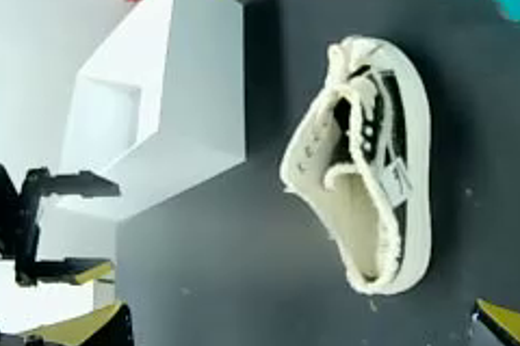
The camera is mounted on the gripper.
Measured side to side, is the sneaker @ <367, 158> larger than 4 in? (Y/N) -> Y
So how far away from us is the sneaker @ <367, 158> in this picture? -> 379 mm
